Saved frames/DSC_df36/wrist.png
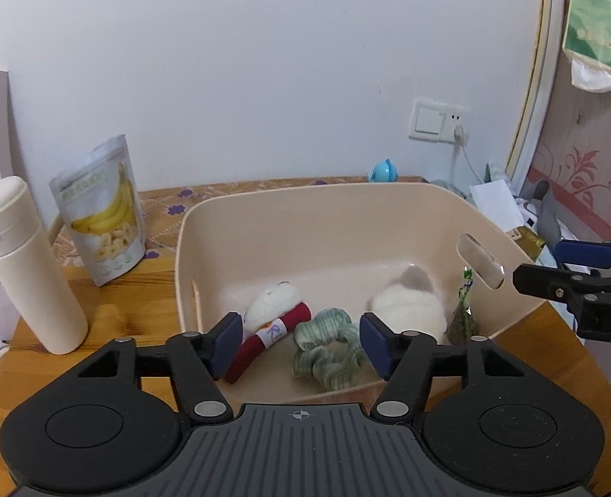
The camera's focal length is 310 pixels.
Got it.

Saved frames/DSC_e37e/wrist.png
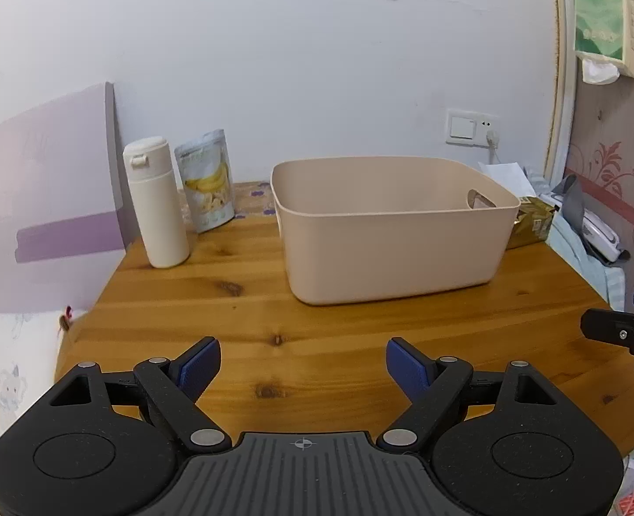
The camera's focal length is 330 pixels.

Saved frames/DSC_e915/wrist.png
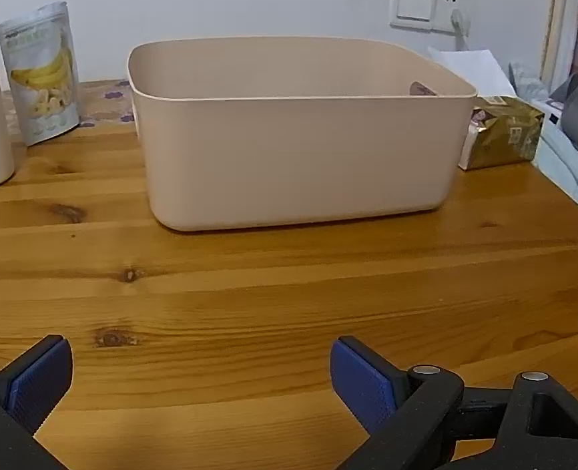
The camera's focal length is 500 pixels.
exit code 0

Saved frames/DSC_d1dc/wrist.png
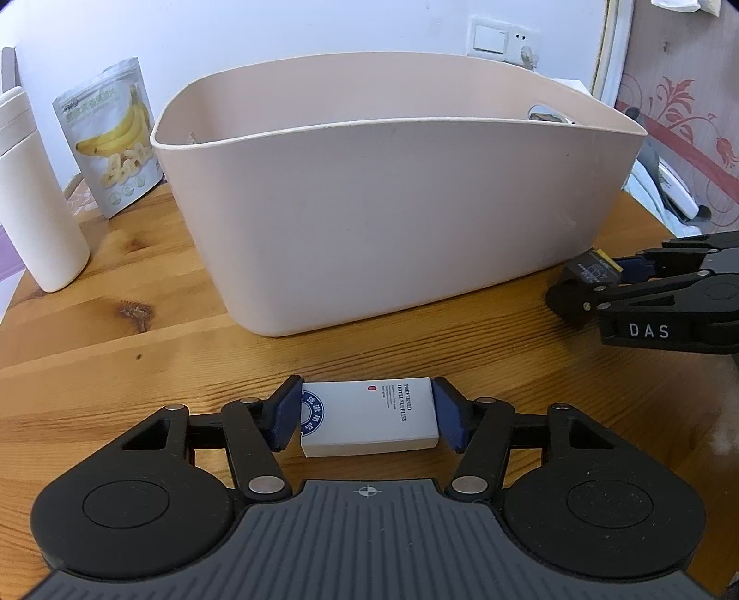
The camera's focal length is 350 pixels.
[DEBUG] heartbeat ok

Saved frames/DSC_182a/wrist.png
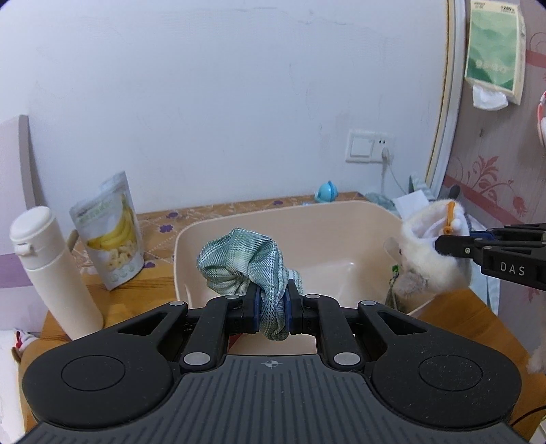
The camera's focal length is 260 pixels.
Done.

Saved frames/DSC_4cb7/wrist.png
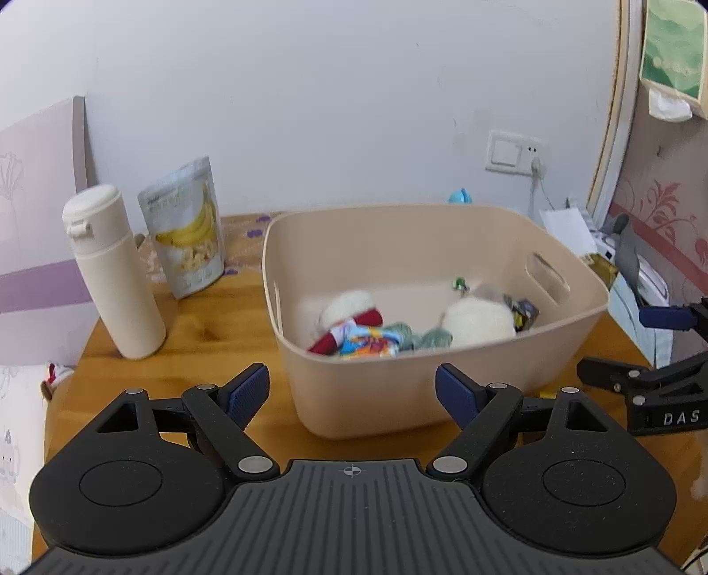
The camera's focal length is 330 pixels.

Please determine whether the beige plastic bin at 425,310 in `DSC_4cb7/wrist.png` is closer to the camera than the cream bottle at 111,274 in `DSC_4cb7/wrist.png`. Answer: no
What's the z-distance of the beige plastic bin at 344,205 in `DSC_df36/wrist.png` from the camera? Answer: 32.4 cm
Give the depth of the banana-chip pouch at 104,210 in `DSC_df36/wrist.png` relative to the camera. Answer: 29.7 cm
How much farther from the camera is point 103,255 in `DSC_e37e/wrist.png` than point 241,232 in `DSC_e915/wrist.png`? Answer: 23.2 cm
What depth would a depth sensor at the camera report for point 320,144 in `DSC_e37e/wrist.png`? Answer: 71.0 cm
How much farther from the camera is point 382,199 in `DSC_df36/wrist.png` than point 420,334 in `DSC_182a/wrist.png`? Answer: 26.9 cm
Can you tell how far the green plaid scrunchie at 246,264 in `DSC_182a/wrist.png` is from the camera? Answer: 12.8 cm
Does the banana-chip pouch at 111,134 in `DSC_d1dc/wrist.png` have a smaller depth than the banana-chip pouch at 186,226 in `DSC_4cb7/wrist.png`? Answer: yes
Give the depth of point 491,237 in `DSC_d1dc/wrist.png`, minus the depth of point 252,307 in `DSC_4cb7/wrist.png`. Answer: -21.9 cm
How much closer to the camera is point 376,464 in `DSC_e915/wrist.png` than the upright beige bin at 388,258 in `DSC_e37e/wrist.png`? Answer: 25.3 cm
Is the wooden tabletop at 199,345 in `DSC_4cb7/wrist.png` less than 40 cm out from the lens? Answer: yes
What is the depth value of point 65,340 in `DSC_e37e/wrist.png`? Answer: 51.5 cm
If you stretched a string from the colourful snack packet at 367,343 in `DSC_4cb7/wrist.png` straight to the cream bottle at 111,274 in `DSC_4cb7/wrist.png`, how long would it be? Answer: 23.9 cm
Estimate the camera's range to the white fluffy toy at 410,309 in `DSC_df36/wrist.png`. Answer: 26.8 cm
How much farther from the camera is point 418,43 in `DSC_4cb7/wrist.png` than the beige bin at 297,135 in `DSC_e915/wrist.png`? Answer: 10.0 cm
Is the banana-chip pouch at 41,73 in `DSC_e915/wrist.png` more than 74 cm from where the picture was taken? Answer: no
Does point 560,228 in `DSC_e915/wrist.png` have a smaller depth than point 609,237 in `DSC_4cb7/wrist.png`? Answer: yes
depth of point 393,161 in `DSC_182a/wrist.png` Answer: 71.4 cm
